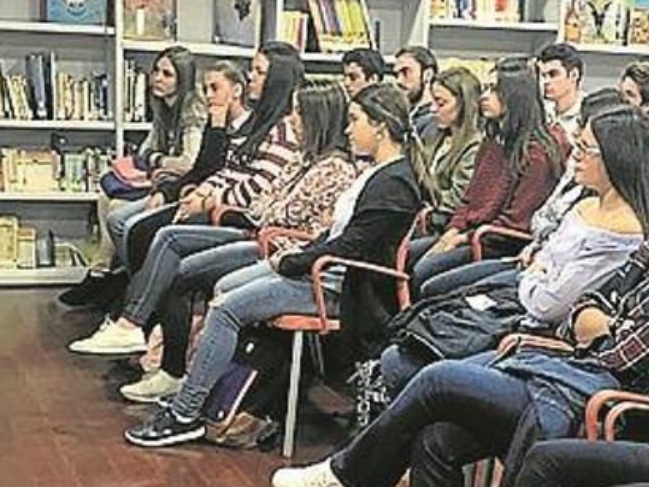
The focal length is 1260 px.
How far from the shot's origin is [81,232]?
6.47 m

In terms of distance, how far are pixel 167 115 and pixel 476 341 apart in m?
2.75

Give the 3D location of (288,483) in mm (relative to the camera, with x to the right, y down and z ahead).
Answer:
(-91, 600, 3175)

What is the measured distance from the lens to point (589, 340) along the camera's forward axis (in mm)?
2928

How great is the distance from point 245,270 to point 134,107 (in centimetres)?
219

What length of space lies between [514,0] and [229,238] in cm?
266

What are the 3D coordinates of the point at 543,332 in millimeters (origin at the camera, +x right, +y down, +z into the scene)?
(560, 227, 3199)

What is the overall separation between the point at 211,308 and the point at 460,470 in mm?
1431

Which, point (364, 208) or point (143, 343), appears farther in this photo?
point (143, 343)

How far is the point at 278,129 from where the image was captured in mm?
5005

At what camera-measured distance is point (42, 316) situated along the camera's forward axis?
5648 millimetres

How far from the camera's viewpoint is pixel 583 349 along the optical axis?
116 inches

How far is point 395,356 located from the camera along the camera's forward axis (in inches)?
135

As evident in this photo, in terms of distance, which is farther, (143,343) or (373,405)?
(143,343)

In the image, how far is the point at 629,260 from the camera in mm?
3025

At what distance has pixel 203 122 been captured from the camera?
559 cm

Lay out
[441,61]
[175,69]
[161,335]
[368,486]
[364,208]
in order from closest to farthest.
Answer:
[368,486]
[364,208]
[161,335]
[175,69]
[441,61]

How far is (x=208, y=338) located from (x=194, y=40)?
2710mm

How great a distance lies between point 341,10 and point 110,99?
1.23 m

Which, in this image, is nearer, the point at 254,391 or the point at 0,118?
the point at 254,391

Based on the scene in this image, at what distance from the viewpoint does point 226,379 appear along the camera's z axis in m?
4.11

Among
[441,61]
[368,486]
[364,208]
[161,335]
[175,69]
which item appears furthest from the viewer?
[441,61]

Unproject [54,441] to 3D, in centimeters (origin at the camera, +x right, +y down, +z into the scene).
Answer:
(-86, 63, 410)
